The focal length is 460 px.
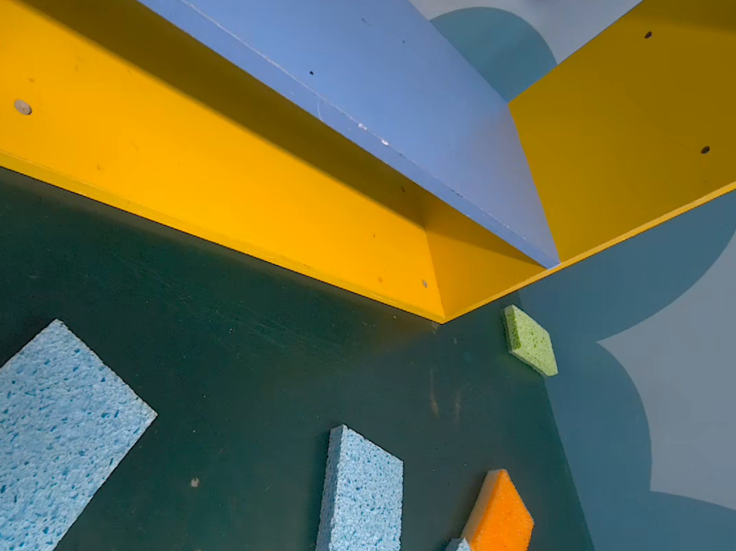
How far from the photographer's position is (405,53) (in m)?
0.393

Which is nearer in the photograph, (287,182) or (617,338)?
(287,182)

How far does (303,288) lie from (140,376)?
177mm

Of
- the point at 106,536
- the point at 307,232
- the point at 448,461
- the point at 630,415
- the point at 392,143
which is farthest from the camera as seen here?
the point at 630,415

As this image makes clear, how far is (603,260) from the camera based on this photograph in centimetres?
79.2

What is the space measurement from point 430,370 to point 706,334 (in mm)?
413

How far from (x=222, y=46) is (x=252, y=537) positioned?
0.265 m

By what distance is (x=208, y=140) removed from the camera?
0.376 meters

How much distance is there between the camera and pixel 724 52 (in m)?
0.466

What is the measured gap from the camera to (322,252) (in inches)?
17.05

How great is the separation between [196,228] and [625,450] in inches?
26.36

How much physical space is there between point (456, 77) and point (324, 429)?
1.058ft

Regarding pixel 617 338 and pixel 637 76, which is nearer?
pixel 637 76

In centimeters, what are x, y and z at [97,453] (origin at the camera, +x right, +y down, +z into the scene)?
(-14.2, 8.7, 21.1)

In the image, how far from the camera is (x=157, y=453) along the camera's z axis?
0.248 meters

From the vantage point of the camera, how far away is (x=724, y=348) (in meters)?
0.682

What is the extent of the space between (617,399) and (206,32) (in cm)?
72.2

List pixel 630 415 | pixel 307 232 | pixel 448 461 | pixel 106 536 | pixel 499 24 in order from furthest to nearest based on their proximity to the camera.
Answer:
pixel 630 415
pixel 499 24
pixel 448 461
pixel 307 232
pixel 106 536

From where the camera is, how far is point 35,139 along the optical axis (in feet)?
0.857

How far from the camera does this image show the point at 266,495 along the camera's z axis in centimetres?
29.4

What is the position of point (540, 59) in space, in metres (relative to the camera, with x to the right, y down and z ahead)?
(0.205, -0.245, 0.671)

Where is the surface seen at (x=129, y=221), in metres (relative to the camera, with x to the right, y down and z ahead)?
(-0.165, -0.034, 0.300)

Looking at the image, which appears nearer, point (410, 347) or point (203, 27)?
point (203, 27)
